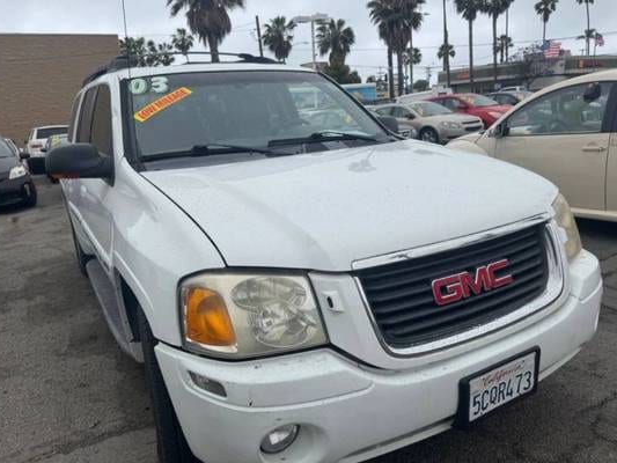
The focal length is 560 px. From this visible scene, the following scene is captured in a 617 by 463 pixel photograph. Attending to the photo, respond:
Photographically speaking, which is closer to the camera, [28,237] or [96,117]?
[96,117]

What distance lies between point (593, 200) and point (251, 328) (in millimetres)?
4451

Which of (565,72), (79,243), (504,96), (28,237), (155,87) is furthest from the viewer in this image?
(565,72)

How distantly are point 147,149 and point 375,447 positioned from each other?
178 centimetres

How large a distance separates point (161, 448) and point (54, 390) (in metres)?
1.36

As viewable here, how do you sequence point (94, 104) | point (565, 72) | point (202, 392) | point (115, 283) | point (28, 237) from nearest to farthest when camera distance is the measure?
point (202, 392) < point (115, 283) < point (94, 104) < point (28, 237) < point (565, 72)

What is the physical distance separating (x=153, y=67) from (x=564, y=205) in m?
2.40

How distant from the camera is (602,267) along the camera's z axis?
4575 millimetres

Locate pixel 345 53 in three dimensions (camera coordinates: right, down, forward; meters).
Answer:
(3.51, -16.86, 53.52)

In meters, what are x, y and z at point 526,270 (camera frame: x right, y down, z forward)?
(0.81, 0.15, 2.12)

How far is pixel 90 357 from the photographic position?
11.6 feet

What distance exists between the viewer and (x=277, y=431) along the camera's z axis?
5.53 ft

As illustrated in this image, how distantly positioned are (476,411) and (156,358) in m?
1.10

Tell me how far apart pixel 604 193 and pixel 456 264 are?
12.5ft

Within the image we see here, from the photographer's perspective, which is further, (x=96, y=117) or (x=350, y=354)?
(x=96, y=117)

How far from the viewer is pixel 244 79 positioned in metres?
3.37

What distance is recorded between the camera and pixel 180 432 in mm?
2038

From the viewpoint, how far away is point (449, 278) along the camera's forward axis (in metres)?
1.89

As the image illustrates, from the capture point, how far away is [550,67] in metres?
53.0

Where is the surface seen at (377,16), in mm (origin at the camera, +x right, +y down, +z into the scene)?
(5049, -15634, 41108)

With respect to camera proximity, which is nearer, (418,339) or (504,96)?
(418,339)

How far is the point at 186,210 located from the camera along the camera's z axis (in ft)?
6.62

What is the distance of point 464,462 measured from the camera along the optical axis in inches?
91.6
